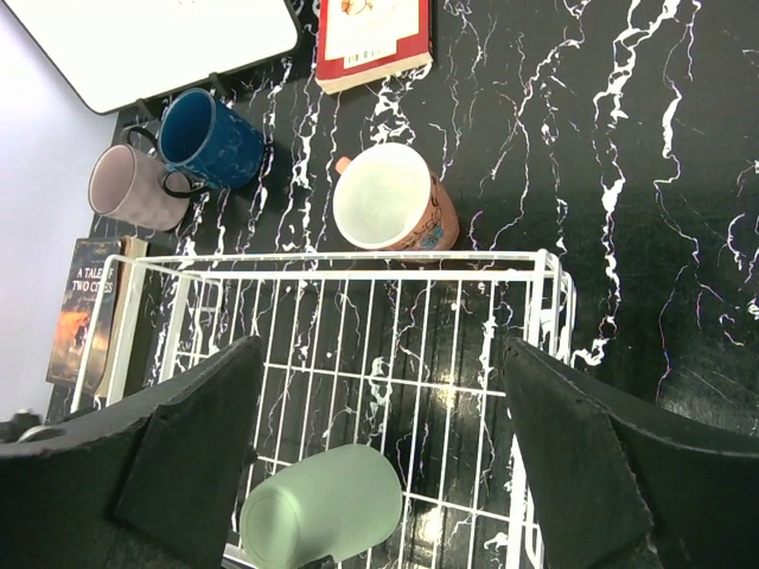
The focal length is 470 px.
Q1. Robot self-check: advance 6 inches in gripper direction; still short of the dark blue cup seen at [206, 142]?
A1. Yes

Q2. Compute the distance between the fingertips and the light green cup seen at [333, 504]. (in inches) Tell me briefly.
A2. Something like 7.4 inches.

Q3. Gripper needs to go left or right to reach the dark blue cup seen at [206, 142]? Tell me briefly.
A3. The dark blue cup seen at [206, 142]? left.

